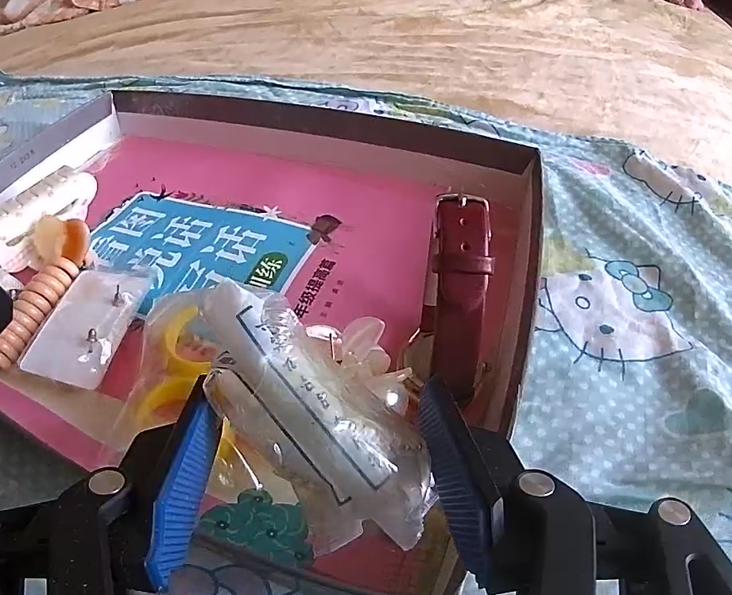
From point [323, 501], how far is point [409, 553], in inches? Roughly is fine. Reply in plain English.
2 inches
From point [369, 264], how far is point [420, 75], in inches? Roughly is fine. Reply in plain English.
10 inches
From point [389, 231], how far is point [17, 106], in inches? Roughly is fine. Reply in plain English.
17 inches
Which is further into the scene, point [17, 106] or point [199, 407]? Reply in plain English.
Point [17, 106] lies farther out.
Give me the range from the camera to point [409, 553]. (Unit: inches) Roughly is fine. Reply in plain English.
5 inches.
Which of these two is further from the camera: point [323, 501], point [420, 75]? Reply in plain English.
That's point [420, 75].
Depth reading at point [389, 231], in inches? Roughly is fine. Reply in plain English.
I'd say 10 inches.
